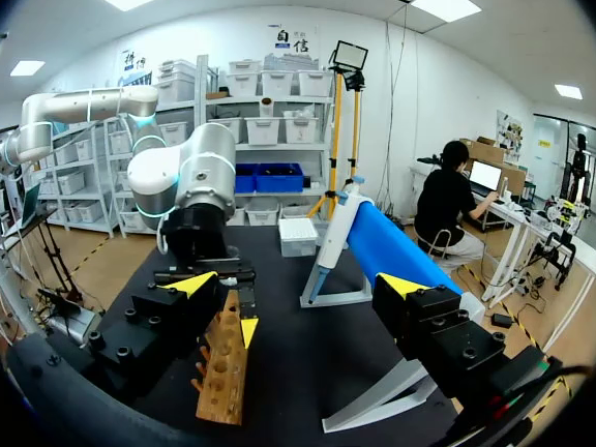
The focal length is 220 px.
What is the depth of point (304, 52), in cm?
201.3
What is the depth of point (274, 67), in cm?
204.0
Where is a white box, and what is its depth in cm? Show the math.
Location: (263, 128)
Endpoints: (247, 131), (277, 131)
Size in the image = 277 − 247 = 30 px
Real size ≈ 24.8 cm
Distance = focal length × real size / size in the image = 220 × 24.8 / 30 = 181.9 cm
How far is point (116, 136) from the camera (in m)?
1.60
